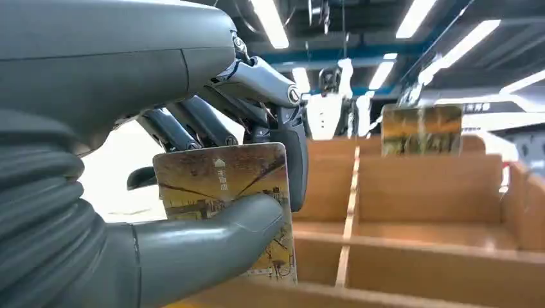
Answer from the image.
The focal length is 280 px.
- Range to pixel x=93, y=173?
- 56.6 cm
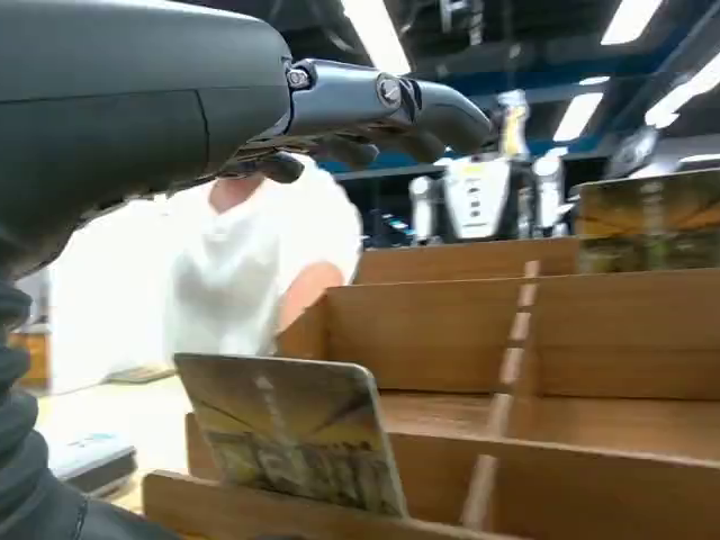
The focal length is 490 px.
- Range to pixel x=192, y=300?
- 94.5 cm
